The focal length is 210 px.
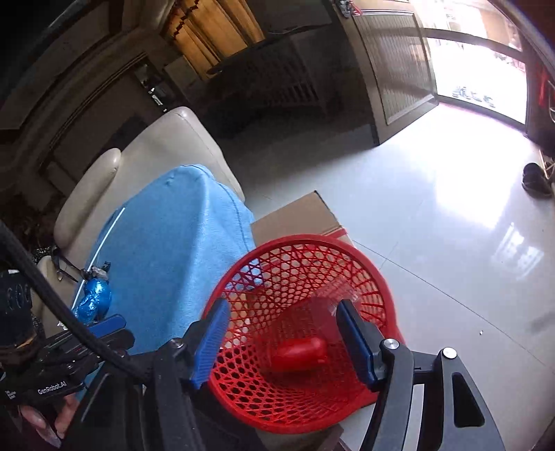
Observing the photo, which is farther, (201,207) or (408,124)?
(408,124)

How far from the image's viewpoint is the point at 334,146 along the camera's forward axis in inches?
52.08

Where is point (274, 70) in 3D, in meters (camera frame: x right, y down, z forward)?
(-0.060, -1.526, 1.402)

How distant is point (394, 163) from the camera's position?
1.011 meters

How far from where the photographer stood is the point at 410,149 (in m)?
1.013

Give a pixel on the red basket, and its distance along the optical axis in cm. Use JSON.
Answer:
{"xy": [347, 250], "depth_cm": 23.3}

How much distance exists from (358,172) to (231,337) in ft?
3.594

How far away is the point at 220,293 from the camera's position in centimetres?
27.9

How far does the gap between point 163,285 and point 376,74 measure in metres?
1.347

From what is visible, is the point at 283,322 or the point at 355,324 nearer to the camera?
the point at 355,324

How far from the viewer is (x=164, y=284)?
10.61 inches

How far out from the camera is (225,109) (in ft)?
7.005

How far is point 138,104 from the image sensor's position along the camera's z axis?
116.10 inches

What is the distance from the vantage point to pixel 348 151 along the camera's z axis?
1.234 m

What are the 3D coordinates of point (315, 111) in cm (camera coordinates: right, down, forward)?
(32.9, -126.8, 173.4)

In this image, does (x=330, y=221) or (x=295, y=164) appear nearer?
(x=330, y=221)

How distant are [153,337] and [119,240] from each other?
1.444 feet

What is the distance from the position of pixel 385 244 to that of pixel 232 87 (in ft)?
8.099
